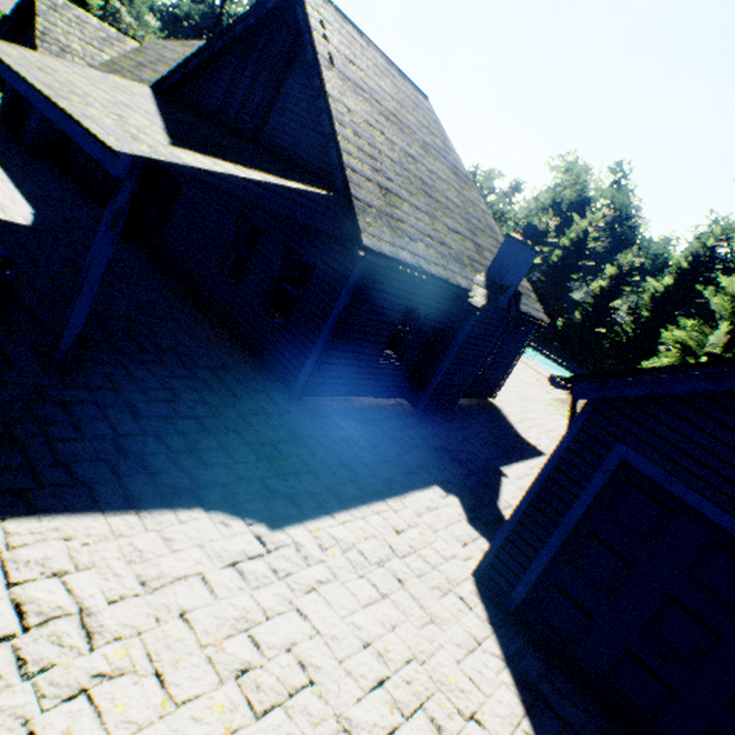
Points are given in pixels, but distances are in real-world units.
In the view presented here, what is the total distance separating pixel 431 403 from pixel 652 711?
323 inches

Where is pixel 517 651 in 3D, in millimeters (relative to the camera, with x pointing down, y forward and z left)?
(3739, 6735, -2010)

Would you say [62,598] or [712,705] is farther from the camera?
[712,705]

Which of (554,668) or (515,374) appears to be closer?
(554,668)

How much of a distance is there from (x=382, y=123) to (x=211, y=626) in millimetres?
10569

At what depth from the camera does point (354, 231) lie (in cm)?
896

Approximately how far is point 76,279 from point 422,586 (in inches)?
353

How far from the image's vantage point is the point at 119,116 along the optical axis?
8.29 meters

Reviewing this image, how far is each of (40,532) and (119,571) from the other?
32.6 inches

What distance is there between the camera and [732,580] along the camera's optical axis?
5.82m

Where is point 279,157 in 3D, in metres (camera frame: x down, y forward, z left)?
(-4.65, 10.61, 1.93)

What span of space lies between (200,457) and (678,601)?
21.3ft

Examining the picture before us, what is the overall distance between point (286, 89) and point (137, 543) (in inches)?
397

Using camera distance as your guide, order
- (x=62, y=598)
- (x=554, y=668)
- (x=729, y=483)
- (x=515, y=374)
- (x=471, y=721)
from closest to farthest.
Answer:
1. (x=62, y=598)
2. (x=471, y=721)
3. (x=729, y=483)
4. (x=554, y=668)
5. (x=515, y=374)

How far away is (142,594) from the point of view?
4.93 m

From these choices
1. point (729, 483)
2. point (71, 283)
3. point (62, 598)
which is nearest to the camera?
point (62, 598)

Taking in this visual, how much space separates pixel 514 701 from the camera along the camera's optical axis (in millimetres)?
5941

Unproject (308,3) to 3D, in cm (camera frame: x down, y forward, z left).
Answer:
(-793, 1024, 128)

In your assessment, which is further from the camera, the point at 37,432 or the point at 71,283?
the point at 71,283

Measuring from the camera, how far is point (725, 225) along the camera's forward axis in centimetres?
4417

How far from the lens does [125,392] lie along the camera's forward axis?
7650 mm

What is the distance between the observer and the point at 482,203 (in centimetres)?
1571

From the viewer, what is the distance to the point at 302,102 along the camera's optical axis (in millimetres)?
10764
